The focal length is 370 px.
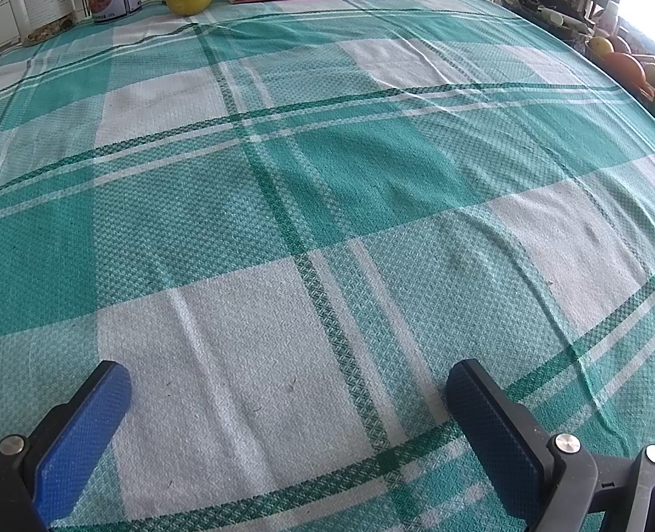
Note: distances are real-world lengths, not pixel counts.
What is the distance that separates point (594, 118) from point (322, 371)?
30.5cm

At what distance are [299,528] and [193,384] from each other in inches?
2.15

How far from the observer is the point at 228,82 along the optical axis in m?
0.209

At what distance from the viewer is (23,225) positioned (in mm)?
135

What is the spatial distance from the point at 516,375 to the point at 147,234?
0.150 metres

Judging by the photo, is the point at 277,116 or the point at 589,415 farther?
the point at 277,116

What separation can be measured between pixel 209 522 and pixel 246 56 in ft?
0.883

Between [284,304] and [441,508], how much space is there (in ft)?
0.278

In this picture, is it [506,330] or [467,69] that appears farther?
[467,69]

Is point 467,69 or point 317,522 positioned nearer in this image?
point 317,522

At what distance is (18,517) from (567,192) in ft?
0.815

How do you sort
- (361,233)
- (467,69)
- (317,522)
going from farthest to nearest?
(467,69)
(361,233)
(317,522)

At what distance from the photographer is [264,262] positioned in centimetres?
13.5

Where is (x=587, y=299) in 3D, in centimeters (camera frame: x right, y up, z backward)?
(11.6, -1.5, -13.6)

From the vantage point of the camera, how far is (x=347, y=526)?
8.7cm

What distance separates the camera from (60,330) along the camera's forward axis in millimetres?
110

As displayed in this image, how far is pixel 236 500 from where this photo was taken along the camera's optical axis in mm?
88

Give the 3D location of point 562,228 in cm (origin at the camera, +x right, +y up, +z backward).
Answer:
(11.8, 1.7, -16.0)

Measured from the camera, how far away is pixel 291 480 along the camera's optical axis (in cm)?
9.4

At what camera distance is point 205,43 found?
249mm

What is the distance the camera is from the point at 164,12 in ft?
1.015

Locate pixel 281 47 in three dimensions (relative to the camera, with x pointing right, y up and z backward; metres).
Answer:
(-0.030, 0.162, -0.243)

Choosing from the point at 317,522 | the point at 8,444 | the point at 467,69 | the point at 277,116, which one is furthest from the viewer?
the point at 467,69
